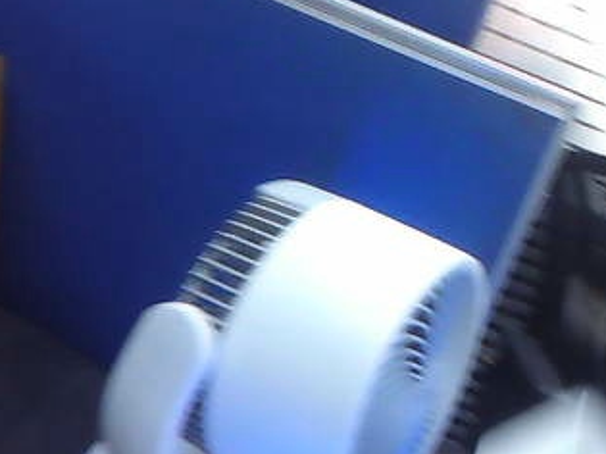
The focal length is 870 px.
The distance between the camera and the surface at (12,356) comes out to 78.1 cm.
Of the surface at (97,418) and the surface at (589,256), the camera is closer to the surface at (97,418).
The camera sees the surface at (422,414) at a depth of 56.8 cm.
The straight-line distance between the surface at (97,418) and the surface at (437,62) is 40.4 cm.
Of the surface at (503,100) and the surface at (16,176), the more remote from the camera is the surface at (16,176).
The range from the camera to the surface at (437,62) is 67.7 cm.
